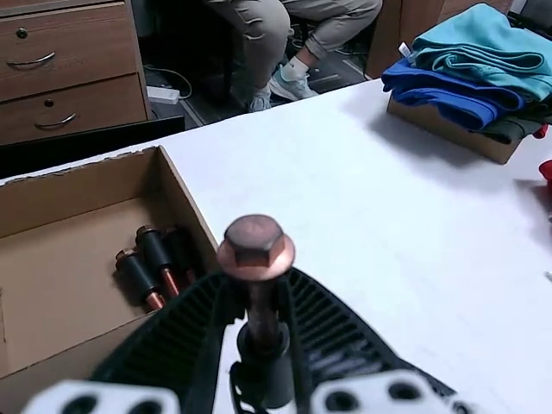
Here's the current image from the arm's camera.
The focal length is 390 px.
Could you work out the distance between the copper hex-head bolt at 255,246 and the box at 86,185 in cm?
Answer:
27.3
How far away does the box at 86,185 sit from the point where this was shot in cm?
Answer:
33.0
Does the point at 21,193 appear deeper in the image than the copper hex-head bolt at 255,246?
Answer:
Yes.
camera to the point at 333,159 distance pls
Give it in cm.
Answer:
42.5
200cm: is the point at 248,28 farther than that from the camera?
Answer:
No.
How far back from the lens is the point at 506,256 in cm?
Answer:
34.7
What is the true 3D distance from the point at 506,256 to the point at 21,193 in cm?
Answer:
41.0
